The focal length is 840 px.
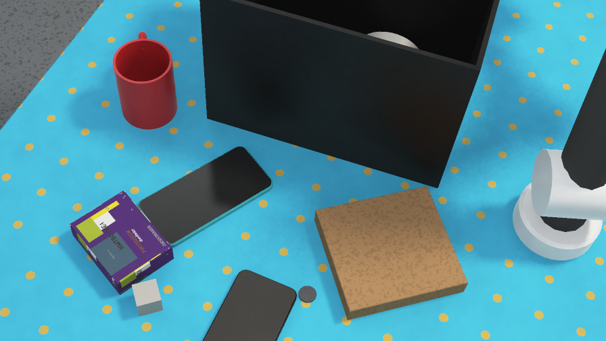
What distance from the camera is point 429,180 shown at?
1011 millimetres

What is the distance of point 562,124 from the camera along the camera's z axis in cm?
108.4

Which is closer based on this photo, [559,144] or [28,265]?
[28,265]

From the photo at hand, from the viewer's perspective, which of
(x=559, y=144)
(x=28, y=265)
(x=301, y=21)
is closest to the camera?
(x=301, y=21)

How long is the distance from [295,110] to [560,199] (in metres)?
0.314

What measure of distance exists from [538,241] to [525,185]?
9.7 centimetres

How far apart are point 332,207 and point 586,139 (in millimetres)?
288

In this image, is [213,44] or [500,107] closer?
[213,44]

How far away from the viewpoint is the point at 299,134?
101.9 cm

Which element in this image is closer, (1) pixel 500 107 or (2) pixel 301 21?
(2) pixel 301 21

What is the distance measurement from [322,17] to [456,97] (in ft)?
1.024

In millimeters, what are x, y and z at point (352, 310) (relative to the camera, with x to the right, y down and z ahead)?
(52, 150, 897)

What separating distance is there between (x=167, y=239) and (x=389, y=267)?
252 millimetres

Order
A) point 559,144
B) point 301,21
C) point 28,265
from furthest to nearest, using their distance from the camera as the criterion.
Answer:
point 559,144
point 28,265
point 301,21

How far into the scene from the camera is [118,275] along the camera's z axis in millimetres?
900

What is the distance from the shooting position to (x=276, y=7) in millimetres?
1141

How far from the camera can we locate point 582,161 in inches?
34.02

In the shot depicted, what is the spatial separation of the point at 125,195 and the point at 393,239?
0.309m

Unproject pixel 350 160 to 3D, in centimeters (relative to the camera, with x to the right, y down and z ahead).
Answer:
(5.8, -1.2, 103.0)

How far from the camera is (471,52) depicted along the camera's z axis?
42.99 inches

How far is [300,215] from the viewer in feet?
3.235

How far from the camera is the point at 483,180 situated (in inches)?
40.49

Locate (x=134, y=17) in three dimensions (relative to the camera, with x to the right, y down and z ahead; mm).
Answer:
(-229, -209, 1143)
